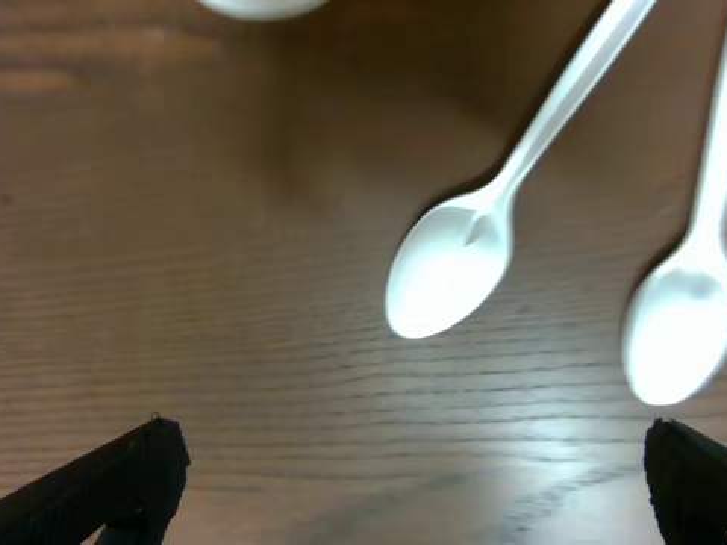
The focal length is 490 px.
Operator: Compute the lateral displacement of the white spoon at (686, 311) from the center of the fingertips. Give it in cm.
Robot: Best guess: 10.3 cm to the right.
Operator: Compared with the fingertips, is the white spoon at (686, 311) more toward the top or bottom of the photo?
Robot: The white spoon at (686, 311) is nearer the top of the photo than the fingertips.
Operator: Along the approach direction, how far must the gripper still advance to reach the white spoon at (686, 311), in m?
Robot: Around 0.085 m to go.
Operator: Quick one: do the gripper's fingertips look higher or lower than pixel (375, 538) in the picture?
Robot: In the picture, the gripper's fingertips appear higher than pixel (375, 538).
